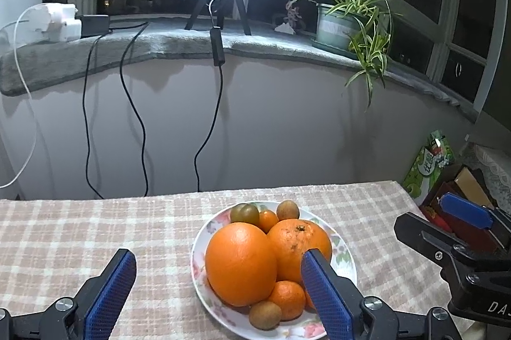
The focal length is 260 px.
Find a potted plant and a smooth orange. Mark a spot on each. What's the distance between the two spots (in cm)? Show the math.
Potted plant: at (351, 6), depth ≈ 37.4 cm
Smooth orange: at (240, 262), depth ≈ 19.9 cm
Difference across the image ≈ 49.6 cm
Depth difference = 37.4 - 19.9 = 17.5 cm
Distance = sqrt(difference across the image^2 + depth difference^2) = sqrt(49.6^2 + 17.5^2) = 52.6 cm
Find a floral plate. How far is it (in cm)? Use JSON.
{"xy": [303, 330], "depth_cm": 19.4}
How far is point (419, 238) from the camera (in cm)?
10.9
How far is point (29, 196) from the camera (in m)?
0.494
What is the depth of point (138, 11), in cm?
91.4
